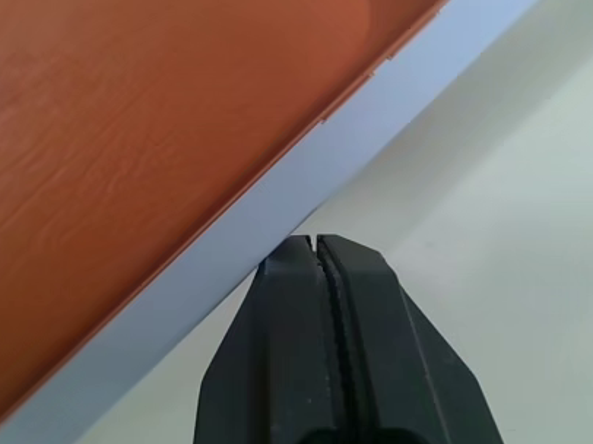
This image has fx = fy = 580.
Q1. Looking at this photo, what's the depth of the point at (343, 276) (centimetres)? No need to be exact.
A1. 8

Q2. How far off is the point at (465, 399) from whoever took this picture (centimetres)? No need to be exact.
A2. 7

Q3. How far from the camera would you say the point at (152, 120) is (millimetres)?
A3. 93

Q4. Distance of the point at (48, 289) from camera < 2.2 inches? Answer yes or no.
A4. no

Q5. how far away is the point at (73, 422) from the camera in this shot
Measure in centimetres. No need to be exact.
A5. 8

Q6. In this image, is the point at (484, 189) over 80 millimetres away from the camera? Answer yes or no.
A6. yes

